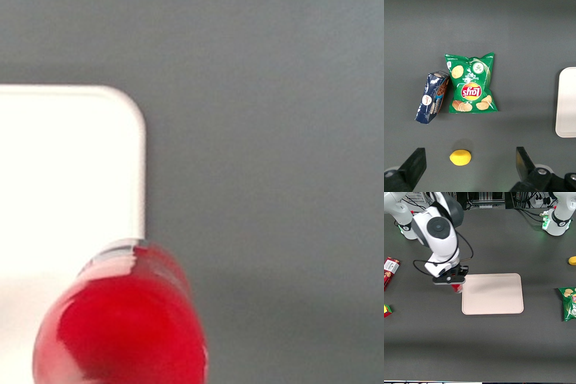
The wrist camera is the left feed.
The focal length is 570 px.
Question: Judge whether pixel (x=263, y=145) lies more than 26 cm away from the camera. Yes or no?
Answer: Yes.

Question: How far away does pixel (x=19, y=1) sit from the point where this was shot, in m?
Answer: 0.415 m.

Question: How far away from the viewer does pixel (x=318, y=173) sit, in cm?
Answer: 45.6 cm.

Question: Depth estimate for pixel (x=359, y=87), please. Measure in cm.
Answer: 45.7 cm.

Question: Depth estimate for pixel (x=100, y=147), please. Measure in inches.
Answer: 16.9 in.

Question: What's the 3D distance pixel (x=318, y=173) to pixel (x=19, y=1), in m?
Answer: 0.259 m.

